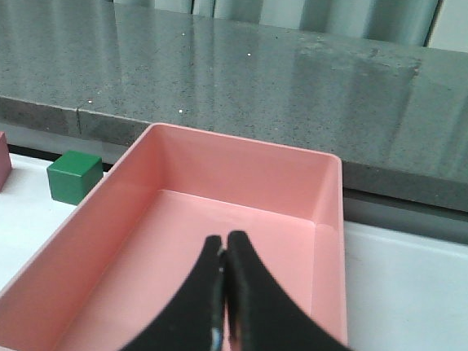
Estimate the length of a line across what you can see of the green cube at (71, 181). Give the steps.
Real size: about 6.6 cm
Opposite edges: (67, 202), (79, 152)
Apparent size = sqrt((79 - 67)^2 + (202 - 152)^2) = 51 px
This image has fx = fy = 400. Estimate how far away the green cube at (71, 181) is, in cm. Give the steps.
Distance = focal length * real size / apparent size = 400 * 6.6 / 51 = 51.8 cm
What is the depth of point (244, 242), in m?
0.107
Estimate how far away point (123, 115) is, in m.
0.536
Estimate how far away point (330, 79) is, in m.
0.746
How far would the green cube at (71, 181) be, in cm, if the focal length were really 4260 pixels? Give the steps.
Distance = focal length * real size / apparent size = 4260 * 6.6 / 51 = 551.3 cm
